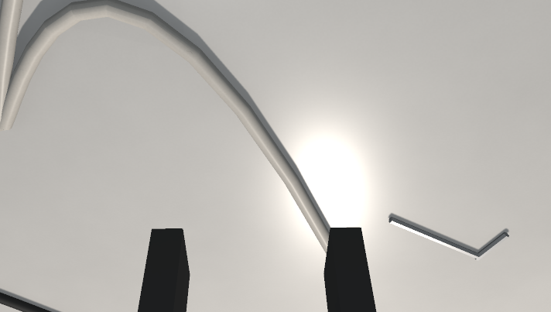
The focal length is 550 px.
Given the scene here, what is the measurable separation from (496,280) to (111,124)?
21.6 centimetres

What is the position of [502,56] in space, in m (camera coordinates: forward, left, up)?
(0.207, -0.085, 0.037)

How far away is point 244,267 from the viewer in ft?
0.954

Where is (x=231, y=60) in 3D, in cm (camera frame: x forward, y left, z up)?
(20.7, 1.7, 3.6)

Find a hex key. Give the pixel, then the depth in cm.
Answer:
[449,243], 27.5 cm

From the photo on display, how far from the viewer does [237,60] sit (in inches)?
8.17

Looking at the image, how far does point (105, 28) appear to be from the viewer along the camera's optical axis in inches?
7.80

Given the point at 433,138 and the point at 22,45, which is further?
the point at 433,138

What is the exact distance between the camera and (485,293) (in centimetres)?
30.6

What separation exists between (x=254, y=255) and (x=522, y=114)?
5.64 inches

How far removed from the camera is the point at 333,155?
9.41 inches

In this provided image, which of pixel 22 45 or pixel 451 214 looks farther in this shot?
pixel 451 214

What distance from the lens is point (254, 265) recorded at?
290mm

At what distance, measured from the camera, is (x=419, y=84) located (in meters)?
0.215

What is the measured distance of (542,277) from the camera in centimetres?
29.7

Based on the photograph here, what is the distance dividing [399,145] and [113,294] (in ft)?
0.593

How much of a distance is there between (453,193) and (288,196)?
7.6 cm
